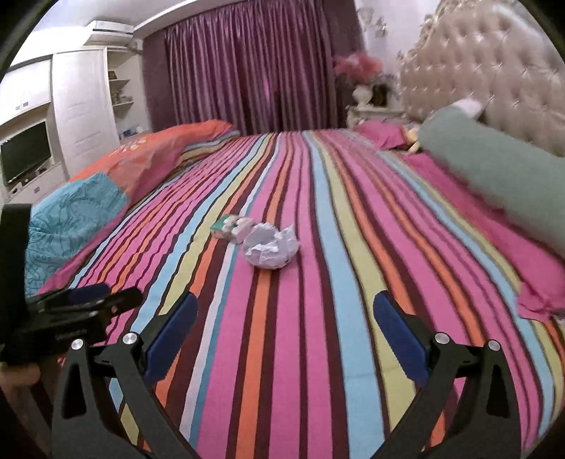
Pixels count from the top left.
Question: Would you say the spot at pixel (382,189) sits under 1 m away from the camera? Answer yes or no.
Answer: Yes

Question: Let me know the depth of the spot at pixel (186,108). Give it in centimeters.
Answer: 225.0

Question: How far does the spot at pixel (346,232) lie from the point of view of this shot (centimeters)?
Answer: 35.8

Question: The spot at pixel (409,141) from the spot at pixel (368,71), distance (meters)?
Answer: 1.194

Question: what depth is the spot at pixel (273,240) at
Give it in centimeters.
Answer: 29.1

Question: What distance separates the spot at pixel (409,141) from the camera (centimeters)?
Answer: 74.5

